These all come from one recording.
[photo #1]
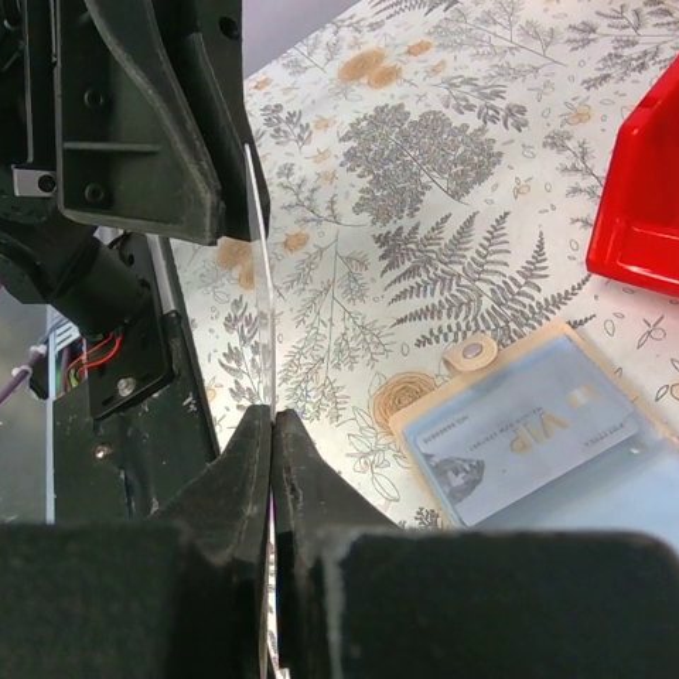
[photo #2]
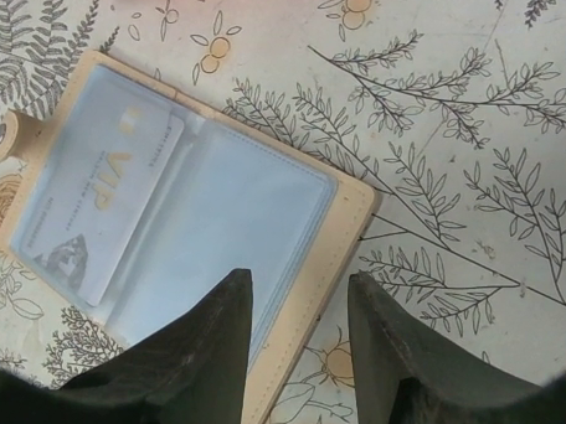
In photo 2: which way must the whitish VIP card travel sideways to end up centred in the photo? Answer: Right.
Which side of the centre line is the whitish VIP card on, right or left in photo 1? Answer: Right.
